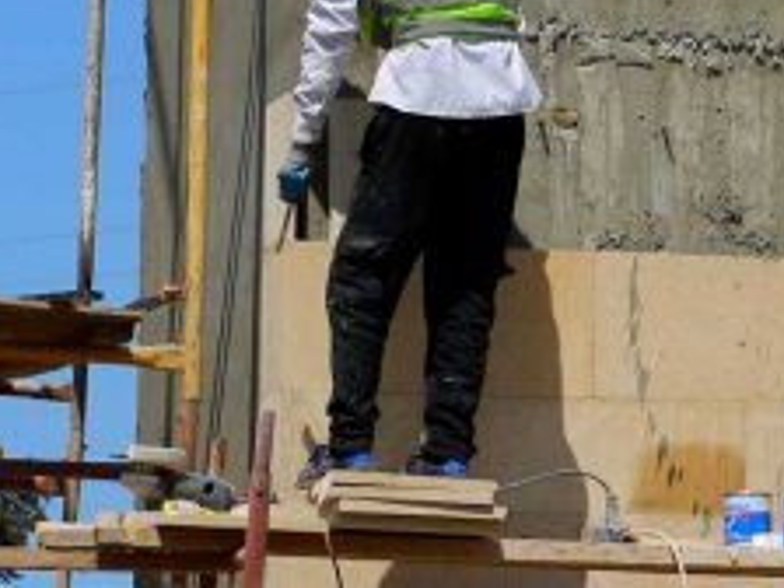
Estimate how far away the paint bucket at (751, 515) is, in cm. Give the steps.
Edges: (748, 491), (748, 545)
True span ≈ 13.2 cm
Span in the image = 545 - 491 = 54 px
Focal length ≈ 3020 px
Depth = focal length * true span / span in the image = 3020 * 13.2 / 54 = 738.2 cm
